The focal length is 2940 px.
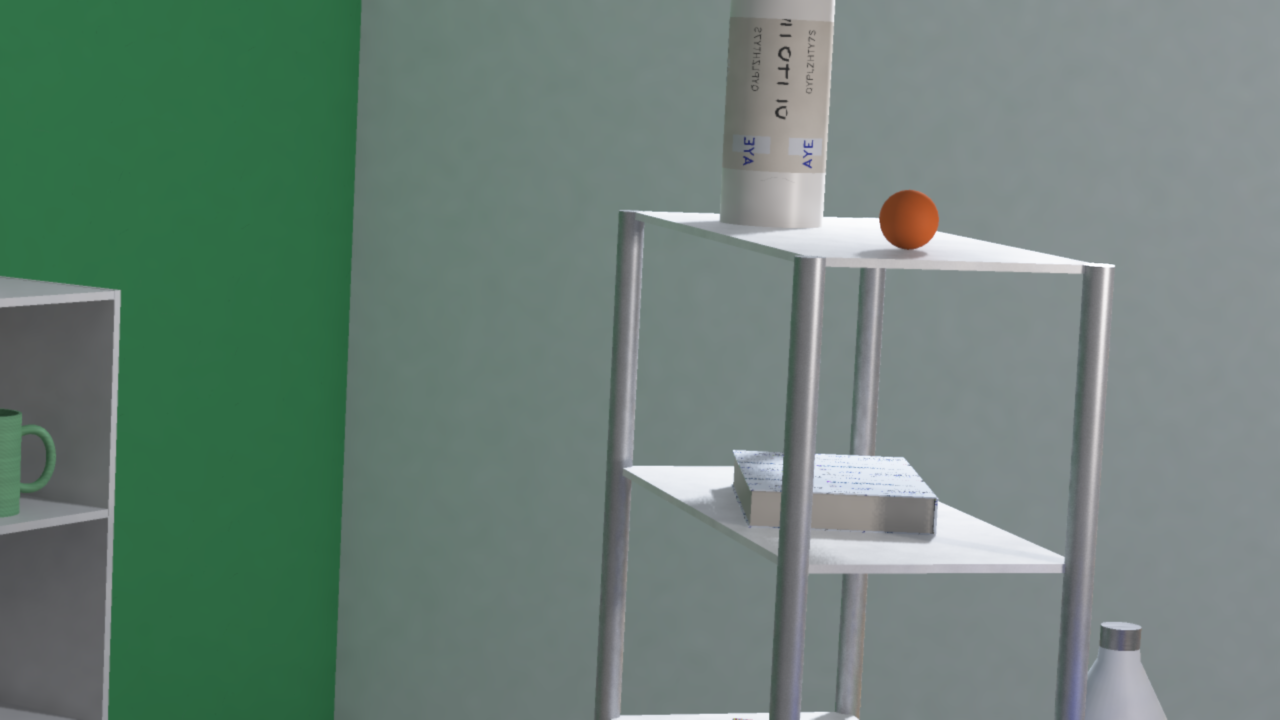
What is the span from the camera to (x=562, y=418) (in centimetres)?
551.0

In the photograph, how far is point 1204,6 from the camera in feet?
15.675

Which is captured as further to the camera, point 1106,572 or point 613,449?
point 1106,572

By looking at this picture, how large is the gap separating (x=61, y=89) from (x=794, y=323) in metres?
3.388

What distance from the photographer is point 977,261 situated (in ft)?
6.175

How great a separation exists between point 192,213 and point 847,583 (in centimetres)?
320.7

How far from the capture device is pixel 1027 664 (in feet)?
16.489

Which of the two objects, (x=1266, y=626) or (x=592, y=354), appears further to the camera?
(x=592, y=354)

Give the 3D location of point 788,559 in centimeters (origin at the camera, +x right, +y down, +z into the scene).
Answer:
(9.4, 12.6, 186.1)

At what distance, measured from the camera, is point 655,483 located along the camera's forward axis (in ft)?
7.164

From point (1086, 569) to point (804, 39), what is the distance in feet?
1.485

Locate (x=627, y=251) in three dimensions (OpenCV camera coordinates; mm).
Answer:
(-10, -83, 2236)

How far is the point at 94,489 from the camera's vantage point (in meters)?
3.086

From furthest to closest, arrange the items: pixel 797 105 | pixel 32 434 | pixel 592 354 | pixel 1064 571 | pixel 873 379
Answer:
pixel 592 354
pixel 32 434
pixel 873 379
pixel 797 105
pixel 1064 571

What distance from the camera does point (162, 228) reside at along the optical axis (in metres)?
5.279

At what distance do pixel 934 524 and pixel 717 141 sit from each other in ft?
10.884

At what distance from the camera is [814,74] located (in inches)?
83.68
